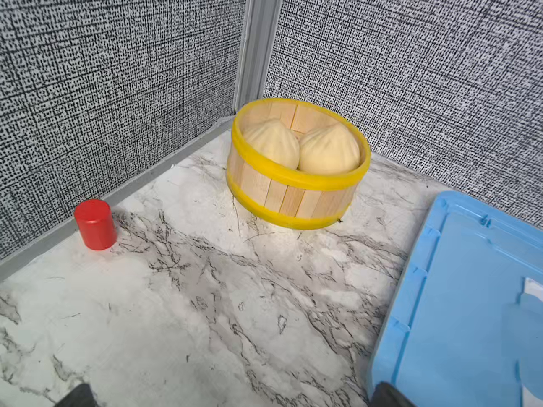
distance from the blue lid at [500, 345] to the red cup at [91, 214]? 15.0 inches
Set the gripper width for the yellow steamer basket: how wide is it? 5.4 inches
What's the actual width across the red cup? 1.2 inches
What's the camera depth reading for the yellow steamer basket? 11.5 inches
